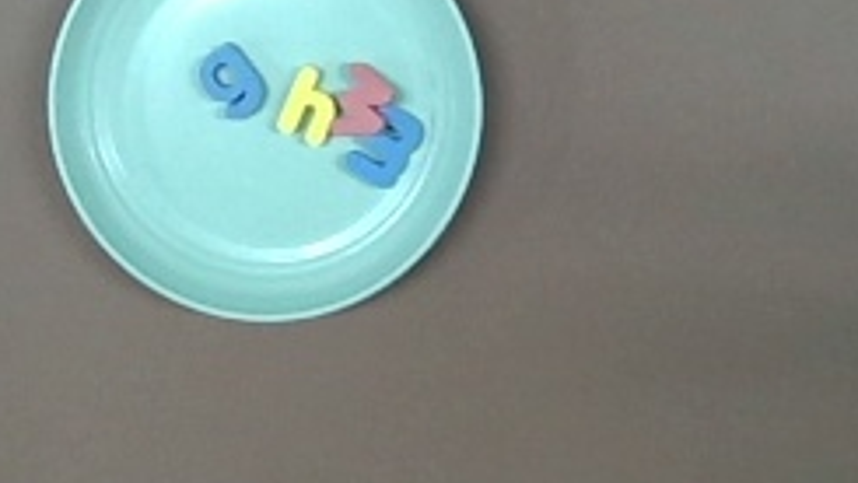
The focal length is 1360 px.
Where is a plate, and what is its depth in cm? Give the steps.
Position in the image: (236, 215)
Edge pixels: (50, 105), (481, 105)
Size in the image = 481 − 50 = 431 px
True size ≈ 20.0 cm
Distance = focal length × true size / size in the image = 1360 × 20.0 / 431 = 63.1 cm
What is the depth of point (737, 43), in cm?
63.7
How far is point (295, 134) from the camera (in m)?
0.645
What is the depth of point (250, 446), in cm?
66.4
